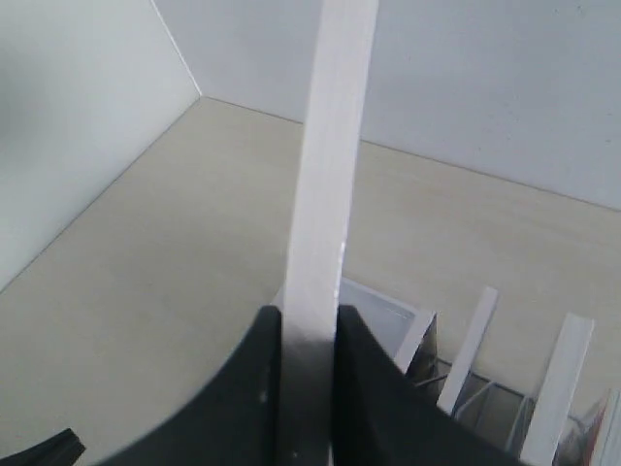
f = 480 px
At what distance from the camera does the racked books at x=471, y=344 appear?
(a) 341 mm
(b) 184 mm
a
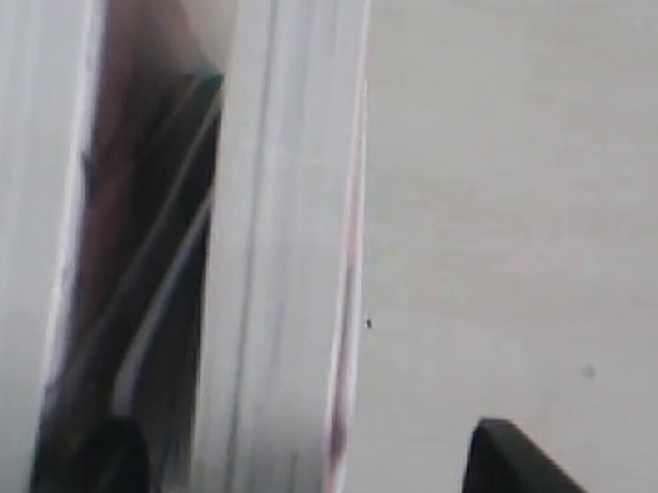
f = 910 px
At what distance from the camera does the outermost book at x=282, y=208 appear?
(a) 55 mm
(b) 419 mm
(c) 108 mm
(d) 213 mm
c
